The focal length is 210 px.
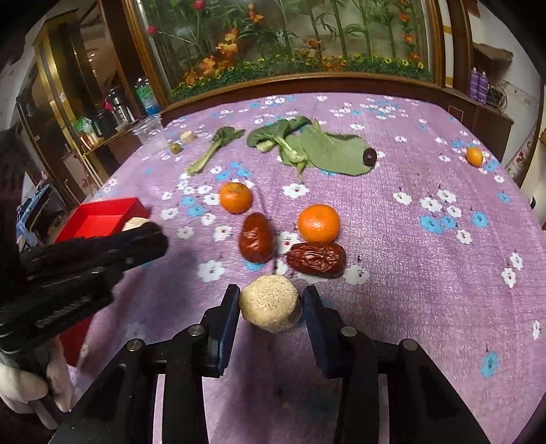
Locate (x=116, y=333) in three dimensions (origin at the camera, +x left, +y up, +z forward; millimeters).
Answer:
(152, -104, 140)

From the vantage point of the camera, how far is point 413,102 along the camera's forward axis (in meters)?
0.397

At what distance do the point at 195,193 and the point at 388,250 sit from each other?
0.234m

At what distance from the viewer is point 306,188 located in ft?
0.725

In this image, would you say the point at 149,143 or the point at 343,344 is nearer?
the point at 343,344

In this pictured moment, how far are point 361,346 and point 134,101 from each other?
1.764 metres

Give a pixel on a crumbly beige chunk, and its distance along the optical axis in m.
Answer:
(269, 303), 0.104 m

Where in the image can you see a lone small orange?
(474,156)

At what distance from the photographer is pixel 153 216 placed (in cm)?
25.0

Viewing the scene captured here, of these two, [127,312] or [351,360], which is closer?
[351,360]

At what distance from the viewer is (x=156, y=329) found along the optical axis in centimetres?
14.0

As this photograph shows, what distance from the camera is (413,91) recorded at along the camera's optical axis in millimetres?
830

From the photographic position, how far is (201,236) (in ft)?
0.674

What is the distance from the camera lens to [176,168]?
1.103 ft

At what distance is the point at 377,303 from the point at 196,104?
1.424m

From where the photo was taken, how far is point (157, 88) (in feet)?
3.516

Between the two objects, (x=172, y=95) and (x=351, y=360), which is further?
(x=172, y=95)

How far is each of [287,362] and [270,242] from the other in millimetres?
88

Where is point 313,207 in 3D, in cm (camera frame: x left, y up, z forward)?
(-3.2, 1.2, 16.8)
